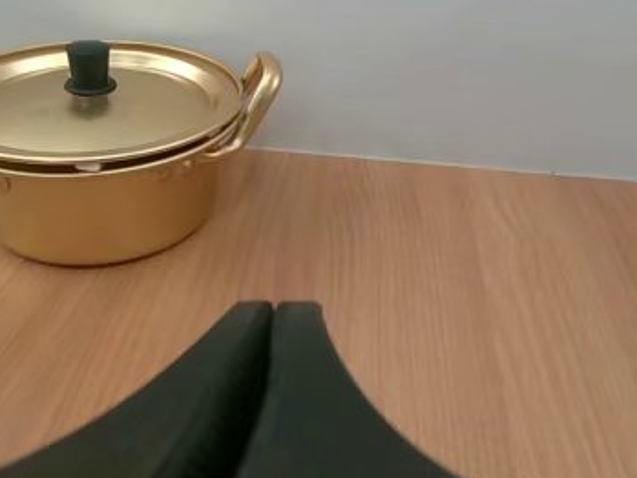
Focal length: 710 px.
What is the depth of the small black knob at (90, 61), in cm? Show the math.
Actual span ≈ 3.0 cm
Edges: (90, 41), (90, 95)
Span in pixels = 95 − 41 = 54 px
Distance = focal length × actual span / span in pixels = 710 × 3.0 / 54 = 39.4 cm
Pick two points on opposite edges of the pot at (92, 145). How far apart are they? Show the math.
Actual span ≈ 12.0 cm
Edges: (75, 42), (75, 265)
Span in pixels = 265 − 42 = 223 px
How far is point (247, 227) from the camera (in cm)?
42.2
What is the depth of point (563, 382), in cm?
32.5
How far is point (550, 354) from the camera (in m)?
0.341
